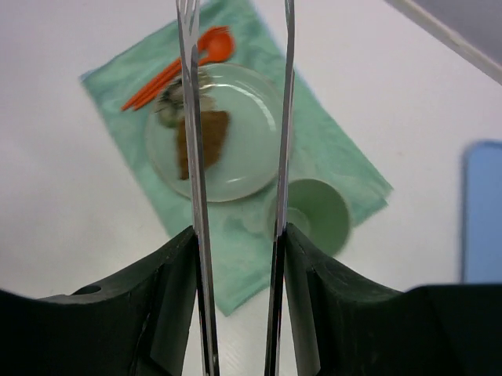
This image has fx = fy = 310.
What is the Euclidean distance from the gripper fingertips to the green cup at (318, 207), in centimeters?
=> 23 cm
